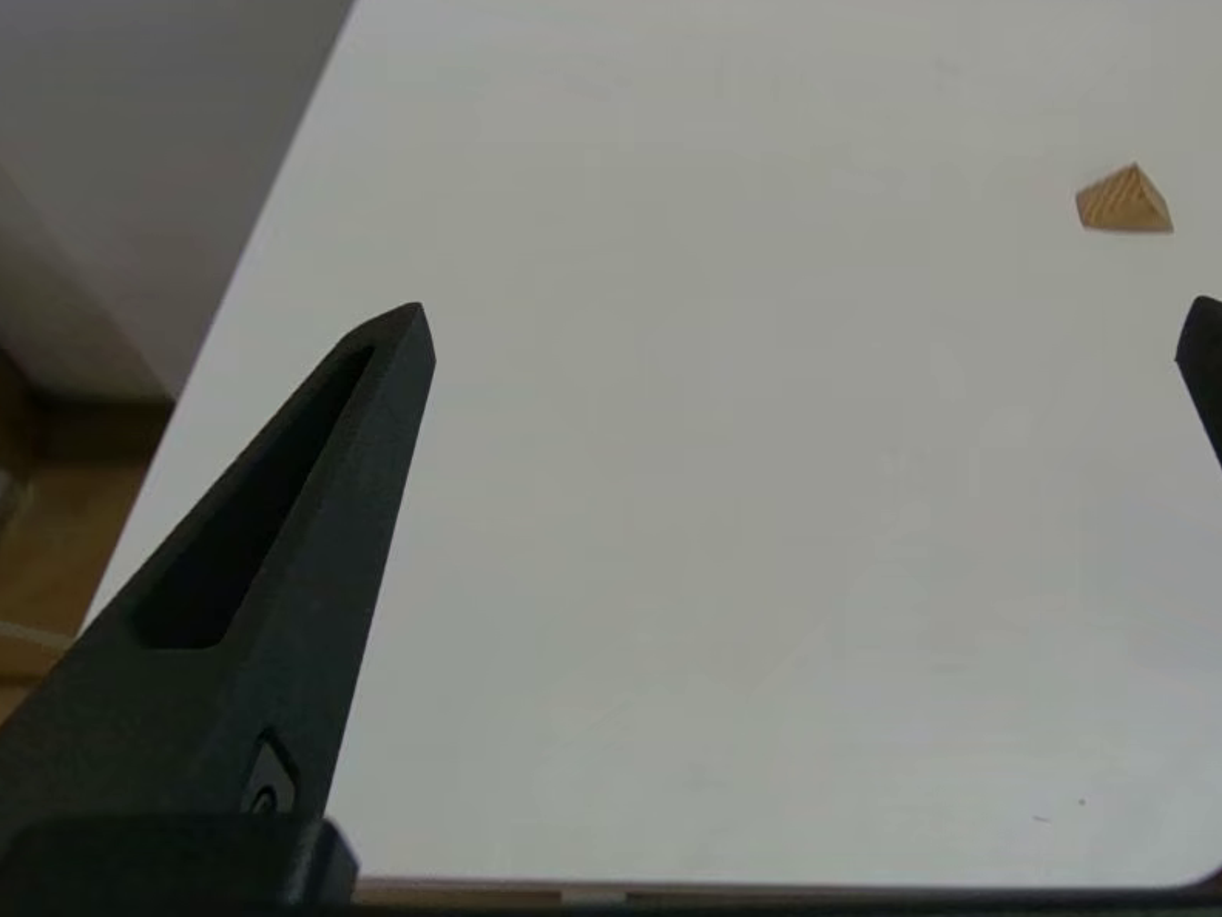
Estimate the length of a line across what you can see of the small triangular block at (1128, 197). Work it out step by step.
Real size ≈ 4.1 cm
Endpoints: (1077, 197), (1162, 197)
Apparent size = 1162 - 1077 = 85 px
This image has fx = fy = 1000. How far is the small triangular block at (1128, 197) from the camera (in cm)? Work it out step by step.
Depth = focal length * real size / apparent size = 1000 * 4.1 / 85 = 48.2 cm
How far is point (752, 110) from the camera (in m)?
0.563
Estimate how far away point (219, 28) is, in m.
0.762
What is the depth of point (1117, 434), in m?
0.436
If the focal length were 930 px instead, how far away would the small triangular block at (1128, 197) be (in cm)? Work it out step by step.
Depth = focal length * real size / apparent size = 930 * 4.1 / 85 = 44.9 cm
